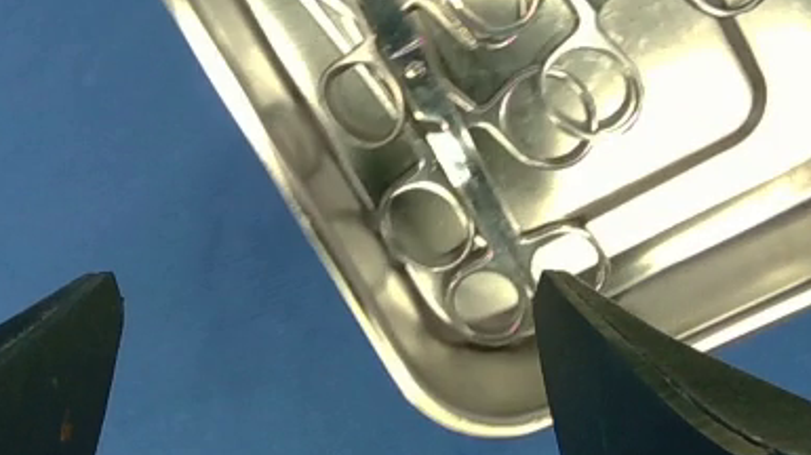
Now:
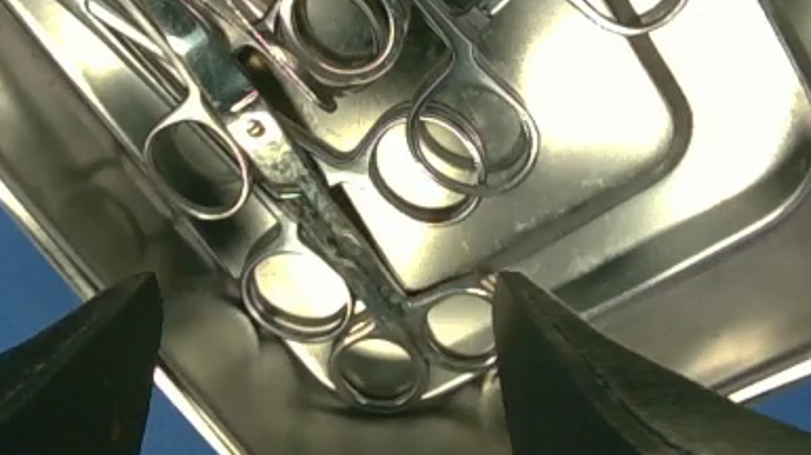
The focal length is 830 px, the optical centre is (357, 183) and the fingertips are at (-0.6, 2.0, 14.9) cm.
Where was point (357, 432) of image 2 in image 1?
[463, 358]
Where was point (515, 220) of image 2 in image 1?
[617, 170]
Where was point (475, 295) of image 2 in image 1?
[579, 236]
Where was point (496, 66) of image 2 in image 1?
[612, 35]
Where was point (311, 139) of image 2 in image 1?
[455, 89]
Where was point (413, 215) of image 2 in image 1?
[533, 161]
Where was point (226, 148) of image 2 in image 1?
[385, 88]
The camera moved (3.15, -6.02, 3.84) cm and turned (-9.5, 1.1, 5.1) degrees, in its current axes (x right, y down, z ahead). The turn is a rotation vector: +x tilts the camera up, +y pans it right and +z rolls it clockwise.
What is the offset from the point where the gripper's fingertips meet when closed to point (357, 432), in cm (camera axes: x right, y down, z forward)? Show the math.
In image 1: (463, 358)
Lens distortion: small
Without the rotation = (463, 358) rotated by (9.5, -1.1, -5.1) degrees = (454, 209)
Parallax in y = 209 − 432 = -223 px
Pixels from centre = 209 − 183 = 26 px
Depth = (focal length × move down − pixels from centre × move ahead) / parallax = (830 × (-6.02) − 26 × 3.84) / (-223) = (-4996.6 − 99.84) / (-223) = -5096.44 / (-223) = 22.9 cm
Right of the camera = (x − centre x) × depth / focal length = (357 − 357) × 22.9 / 830 = 0.0 cm
Down from the camera = (y − centre y) × depth / focal length = (432 − 183) × 22.9 / 830 = 6.9 cm
From the fingertips = (right, down, depth) − fingertips = (0.0, 6.9, 22.9) − (-0.6, 2.0, 14.9) = (0.6, 4.9, 8.0) cm
Between the fingers? no
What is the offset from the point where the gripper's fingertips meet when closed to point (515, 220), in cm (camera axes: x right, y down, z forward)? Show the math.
In image 1: (617, 170)
Lens distortion: small
Without the rotation = (617, 170) rotated by (9.5, -1.1, -5.1) degrees = (596, 8)
Parallax in y = 8 − 220 = -212 px
Pixels from centre = 8 − 183 = -175 px
Depth = (focal length × move down − pixels from centre × move ahead) / parallax = (830 × (-6.02) − (-175) × 3.84) / (-212) = (-4996.6 − (-672)) / (-212) = -4324.6 / (-212) = 20.4 cm
Right of the camera = (x − centre x) × depth / focal length = (515 − 357) × 20.4 / 830 = 3.9 cm
Down from the camera = (y − centre y) × depth / focal length = (220 − 183) × 20.4 / 830 = 0.9 cm
From the fingertips = (right, down, depth) − fingertips = (3.9, 0.9, 20.4) − (-0.6, 2.0, 14.9) = (4.5, -1.1, 5.5) cm
Between the fingers? no
